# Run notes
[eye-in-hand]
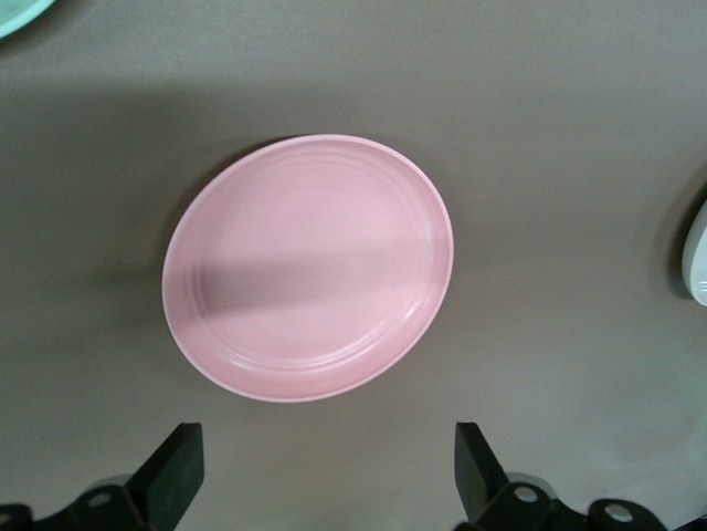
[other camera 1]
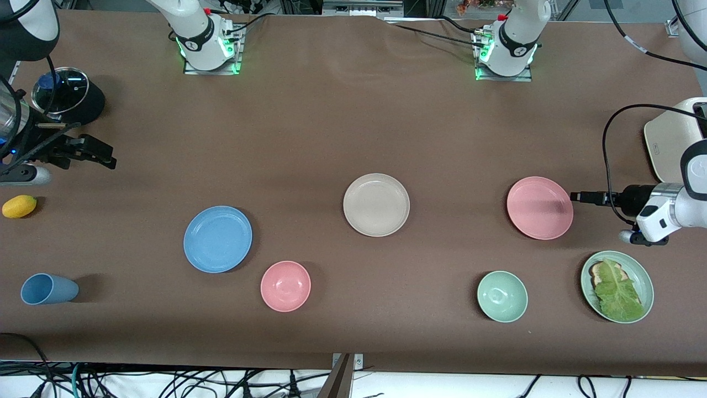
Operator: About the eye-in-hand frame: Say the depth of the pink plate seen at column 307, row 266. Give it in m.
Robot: Judging by eye, the pink plate seen at column 307, row 266 is 0.301 meters from the camera.
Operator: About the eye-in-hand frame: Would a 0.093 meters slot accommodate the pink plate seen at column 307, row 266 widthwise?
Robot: no
